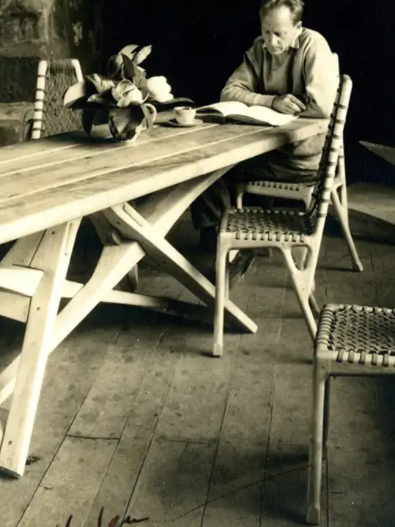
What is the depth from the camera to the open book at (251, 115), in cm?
363.9
